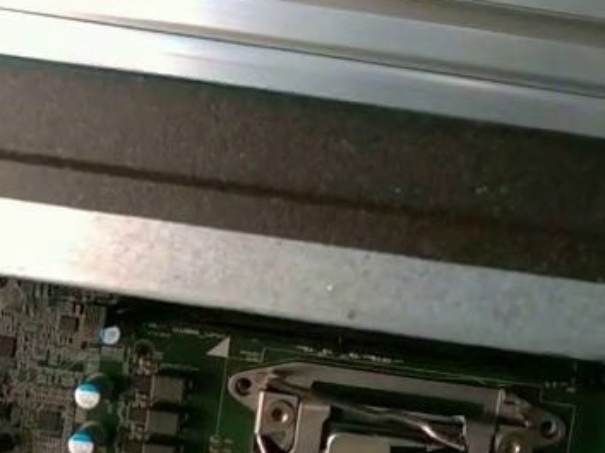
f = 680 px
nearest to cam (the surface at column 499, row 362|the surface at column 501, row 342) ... The surface at column 501, row 342.
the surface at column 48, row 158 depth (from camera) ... 5.8 cm.
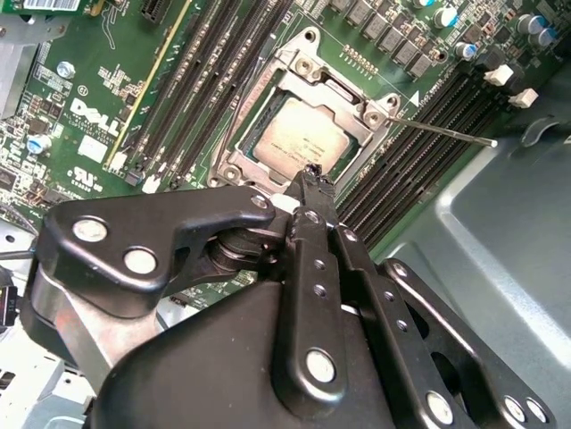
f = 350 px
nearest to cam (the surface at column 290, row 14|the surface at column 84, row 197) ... The surface at column 290, row 14.
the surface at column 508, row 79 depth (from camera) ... 17.2 cm.
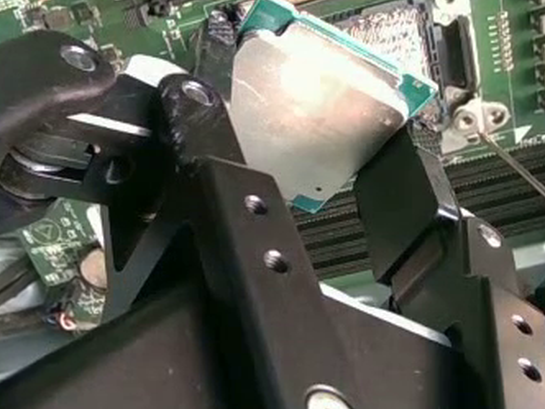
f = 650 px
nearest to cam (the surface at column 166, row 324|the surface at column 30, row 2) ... The surface at column 166, row 324.
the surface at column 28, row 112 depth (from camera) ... 9.0 cm.
